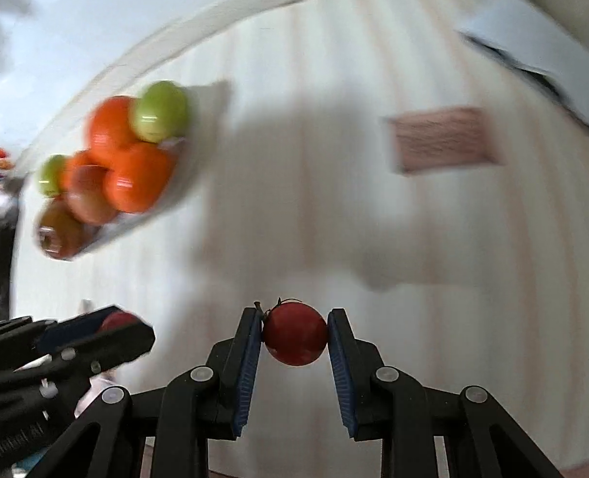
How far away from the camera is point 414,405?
2.47 inches

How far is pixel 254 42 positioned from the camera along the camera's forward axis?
27.7 cm

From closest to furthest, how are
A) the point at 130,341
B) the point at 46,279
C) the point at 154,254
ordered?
the point at 130,341 → the point at 154,254 → the point at 46,279

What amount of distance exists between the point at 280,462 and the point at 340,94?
288 millimetres

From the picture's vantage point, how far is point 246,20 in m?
0.29

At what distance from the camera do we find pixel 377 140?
0.20m

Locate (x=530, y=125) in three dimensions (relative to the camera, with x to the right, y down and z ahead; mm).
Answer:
(173, -84, 157)

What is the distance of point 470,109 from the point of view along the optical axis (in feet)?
0.58

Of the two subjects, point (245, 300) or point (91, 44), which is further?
point (91, 44)

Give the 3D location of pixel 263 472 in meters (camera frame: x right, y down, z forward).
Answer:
(-0.023, 0.179, 0.177)

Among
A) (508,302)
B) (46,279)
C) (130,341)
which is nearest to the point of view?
(130,341)

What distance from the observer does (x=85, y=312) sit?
0.971ft

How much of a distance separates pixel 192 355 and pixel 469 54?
1.120 feet

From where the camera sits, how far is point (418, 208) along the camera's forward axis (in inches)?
7.12

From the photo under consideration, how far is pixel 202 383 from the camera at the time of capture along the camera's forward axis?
73 mm

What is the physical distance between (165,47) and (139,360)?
382 millimetres

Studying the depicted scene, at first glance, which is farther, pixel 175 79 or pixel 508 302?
pixel 175 79

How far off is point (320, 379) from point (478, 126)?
20.7 centimetres

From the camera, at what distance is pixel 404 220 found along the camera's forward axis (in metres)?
0.18

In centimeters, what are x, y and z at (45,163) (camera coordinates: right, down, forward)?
(-32.8, -10.0, 28.5)

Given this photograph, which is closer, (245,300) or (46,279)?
(245,300)

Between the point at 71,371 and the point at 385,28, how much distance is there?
333mm

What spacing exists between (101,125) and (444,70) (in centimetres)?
30.6
